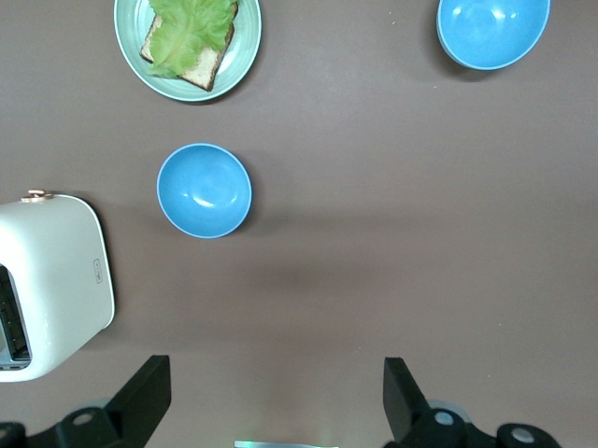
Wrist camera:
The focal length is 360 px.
I'm wondering how far the blue bowl @ (204, 184) is from the white toaster @ (57, 296).
245 millimeters
300 millimeters wide hole, the blue bowl @ (204, 184) pass or not
(yes/no)
yes
Depth estimate for the white toaster, please.
464 millimeters
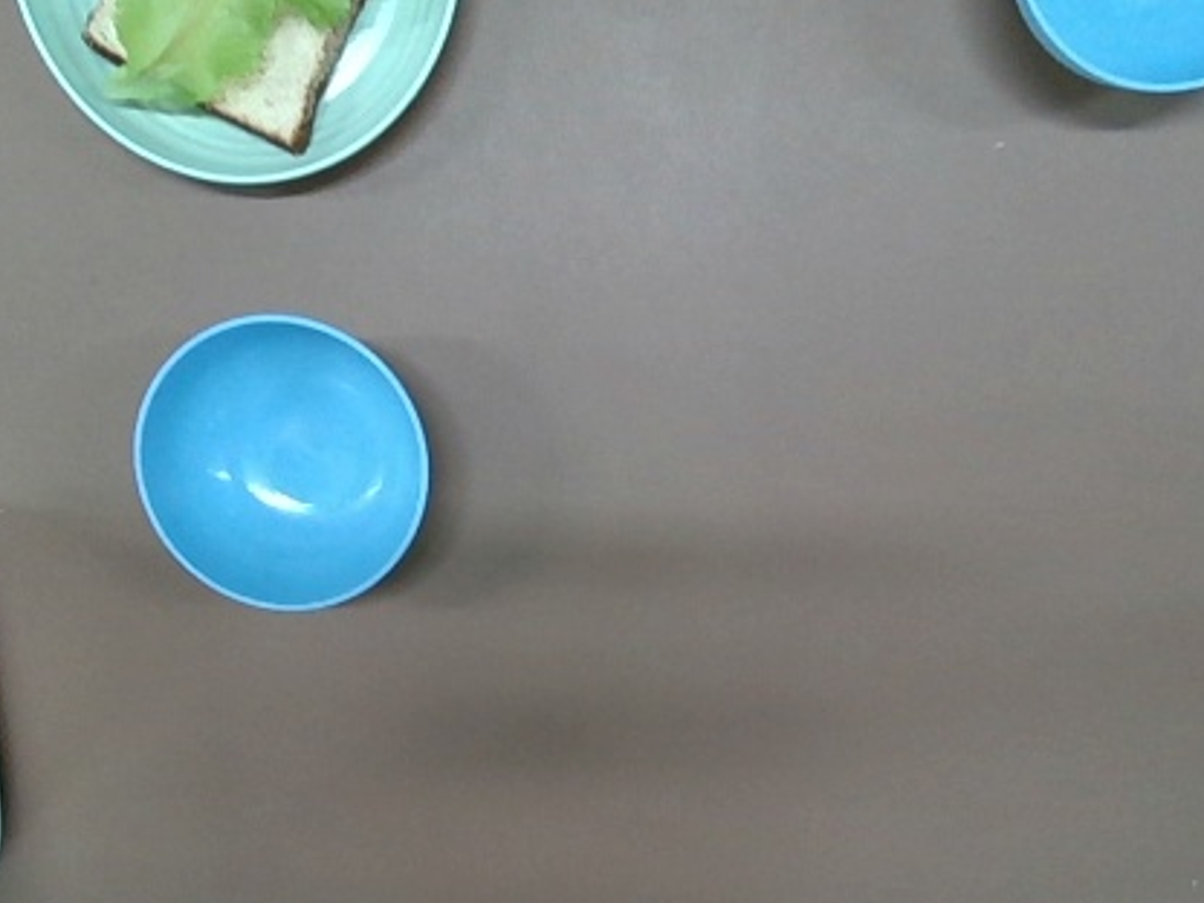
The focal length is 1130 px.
Depth estimate for the blue bowl @ (282, 444), please.
555 millimeters
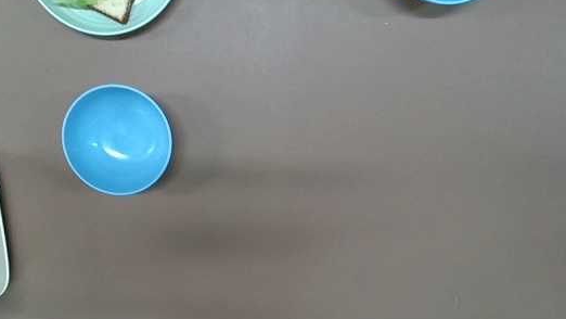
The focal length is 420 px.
Depth estimate for the blue bowl @ (116, 132), please.
555 millimeters
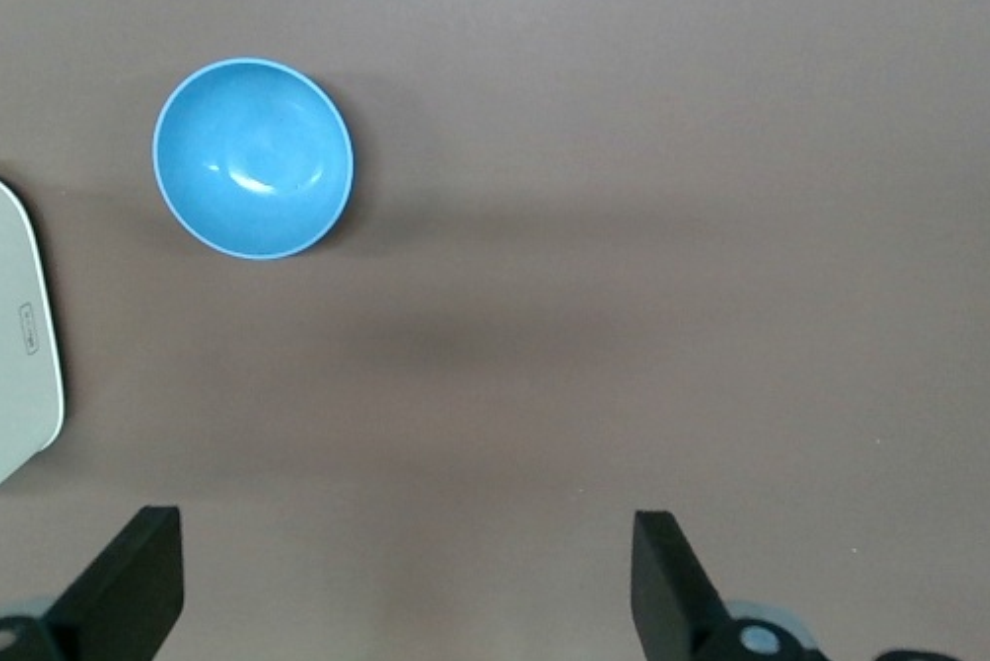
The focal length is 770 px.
Depth estimate for the blue bowl @ (249, 148), please.
556 millimeters
